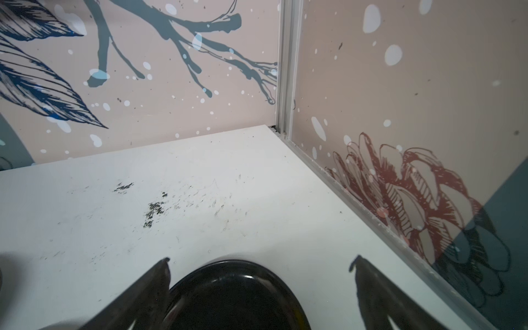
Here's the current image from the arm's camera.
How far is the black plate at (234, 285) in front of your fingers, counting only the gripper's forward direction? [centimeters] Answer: 6 cm.
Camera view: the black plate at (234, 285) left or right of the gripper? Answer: Left.
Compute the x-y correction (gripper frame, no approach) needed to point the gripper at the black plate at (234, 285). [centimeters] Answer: 3 cm left and 10 cm down.
